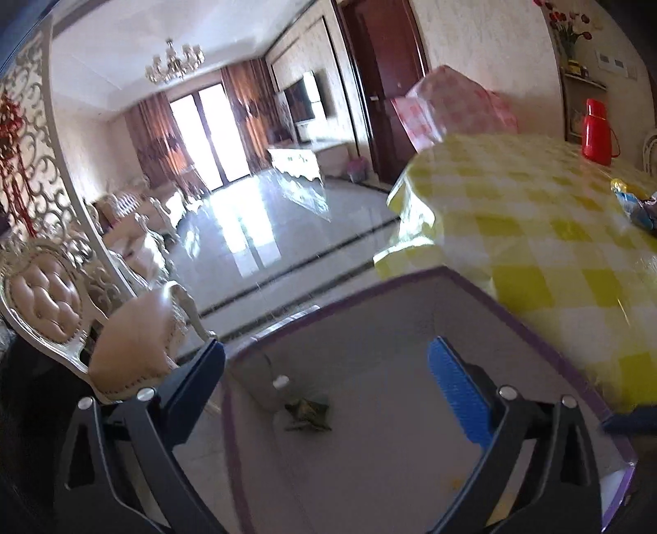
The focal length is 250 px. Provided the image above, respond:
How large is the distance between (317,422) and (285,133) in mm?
5243

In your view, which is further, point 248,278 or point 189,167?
point 189,167

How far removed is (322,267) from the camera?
5.547 feet

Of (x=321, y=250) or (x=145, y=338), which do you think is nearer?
(x=145, y=338)

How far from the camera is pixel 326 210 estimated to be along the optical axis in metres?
2.43

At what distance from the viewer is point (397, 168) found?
257.9 cm

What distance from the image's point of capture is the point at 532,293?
0.17m

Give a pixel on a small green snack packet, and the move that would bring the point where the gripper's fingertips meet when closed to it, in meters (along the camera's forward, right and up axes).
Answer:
(308,415), offset (0.103, -0.020, -0.117)

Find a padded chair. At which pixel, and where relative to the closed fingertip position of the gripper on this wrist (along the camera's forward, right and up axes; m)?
(136, 345), offset (0.536, -0.668, -0.228)

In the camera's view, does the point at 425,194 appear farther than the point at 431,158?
No

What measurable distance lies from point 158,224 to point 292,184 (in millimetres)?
1936

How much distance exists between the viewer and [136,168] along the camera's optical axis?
3.45 meters

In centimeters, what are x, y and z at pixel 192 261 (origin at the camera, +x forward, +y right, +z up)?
(227.5, -135.2, 9.1)

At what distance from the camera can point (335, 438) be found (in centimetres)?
22.1

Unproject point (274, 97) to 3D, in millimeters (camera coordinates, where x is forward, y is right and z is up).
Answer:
(4091, -1062, 3417)

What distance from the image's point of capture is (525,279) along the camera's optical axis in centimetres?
18.2

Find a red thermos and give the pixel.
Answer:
(598, 131)

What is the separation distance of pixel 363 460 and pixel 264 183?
4.21 metres

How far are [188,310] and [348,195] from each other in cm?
205.5

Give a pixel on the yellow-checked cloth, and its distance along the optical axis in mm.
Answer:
(534, 213), 261 mm

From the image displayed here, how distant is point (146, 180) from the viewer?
3.66 metres
